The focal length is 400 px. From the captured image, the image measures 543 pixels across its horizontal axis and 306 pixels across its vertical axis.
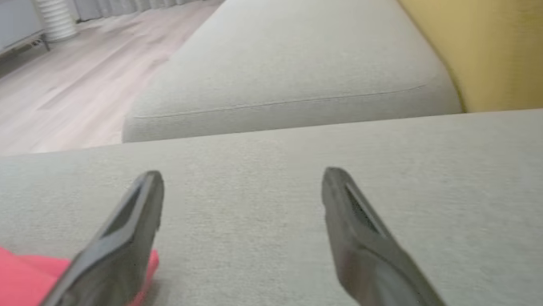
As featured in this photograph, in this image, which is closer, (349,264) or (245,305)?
(349,264)

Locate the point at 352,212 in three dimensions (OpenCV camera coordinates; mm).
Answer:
(19, 14, 93)

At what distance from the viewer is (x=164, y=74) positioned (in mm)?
758

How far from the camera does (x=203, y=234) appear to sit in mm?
301

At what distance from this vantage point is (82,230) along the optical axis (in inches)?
13.00

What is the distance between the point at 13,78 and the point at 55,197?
2.56 metres

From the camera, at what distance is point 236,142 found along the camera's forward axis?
44.0cm

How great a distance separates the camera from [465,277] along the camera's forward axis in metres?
0.24

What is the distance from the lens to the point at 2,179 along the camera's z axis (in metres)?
0.46

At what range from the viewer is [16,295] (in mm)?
213

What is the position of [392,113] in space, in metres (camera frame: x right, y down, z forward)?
(0.174, -0.058, 0.591)

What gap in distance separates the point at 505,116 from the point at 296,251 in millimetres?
281

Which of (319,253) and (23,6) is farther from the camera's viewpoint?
(23,6)

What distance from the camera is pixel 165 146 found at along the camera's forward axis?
0.47m

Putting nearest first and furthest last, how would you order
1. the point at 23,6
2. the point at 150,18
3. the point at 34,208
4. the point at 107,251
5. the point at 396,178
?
the point at 107,251
the point at 396,178
the point at 34,208
the point at 23,6
the point at 150,18

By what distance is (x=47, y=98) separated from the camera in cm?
191.8

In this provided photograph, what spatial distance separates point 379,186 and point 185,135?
395 millimetres

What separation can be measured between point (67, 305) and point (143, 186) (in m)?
0.04

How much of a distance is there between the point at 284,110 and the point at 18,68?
9.092 ft

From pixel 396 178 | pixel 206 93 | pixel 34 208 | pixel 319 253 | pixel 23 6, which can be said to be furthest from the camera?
pixel 23 6

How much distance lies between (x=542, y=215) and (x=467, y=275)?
78 millimetres

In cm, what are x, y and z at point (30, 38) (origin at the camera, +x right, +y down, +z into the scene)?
(-176.5, -84.4, 272.6)

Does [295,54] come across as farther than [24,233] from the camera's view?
Yes
